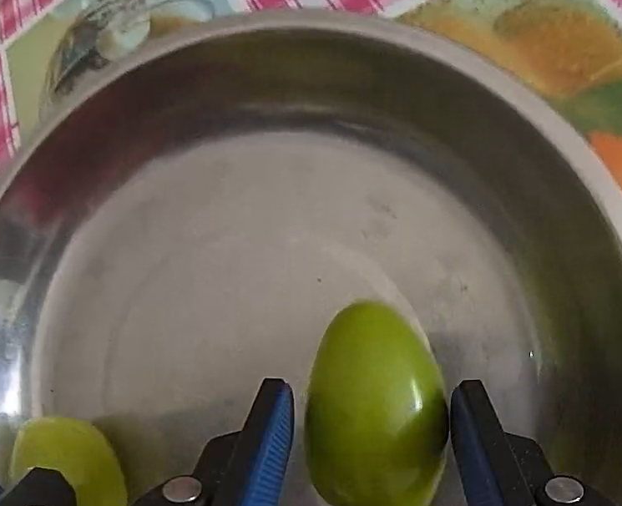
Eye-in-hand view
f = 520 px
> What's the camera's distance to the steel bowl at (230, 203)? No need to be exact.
17 cm
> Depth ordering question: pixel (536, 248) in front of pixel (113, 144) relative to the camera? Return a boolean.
true
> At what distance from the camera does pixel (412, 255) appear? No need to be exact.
15 cm
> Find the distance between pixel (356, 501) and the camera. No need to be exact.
12 cm
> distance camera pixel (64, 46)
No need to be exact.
22 cm
